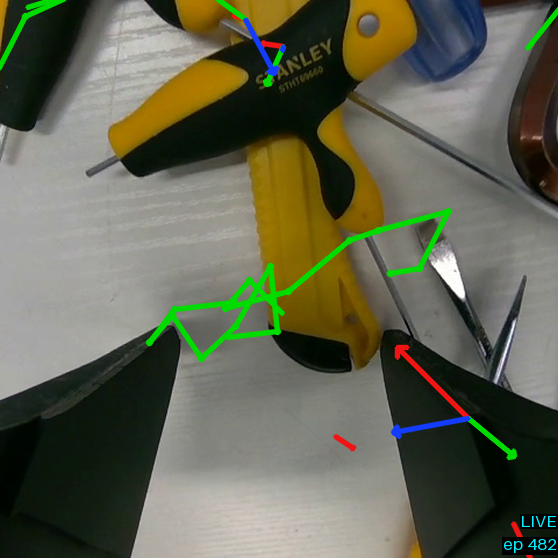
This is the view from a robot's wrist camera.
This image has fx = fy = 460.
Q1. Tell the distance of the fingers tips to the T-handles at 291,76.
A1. 7.9 centimetres

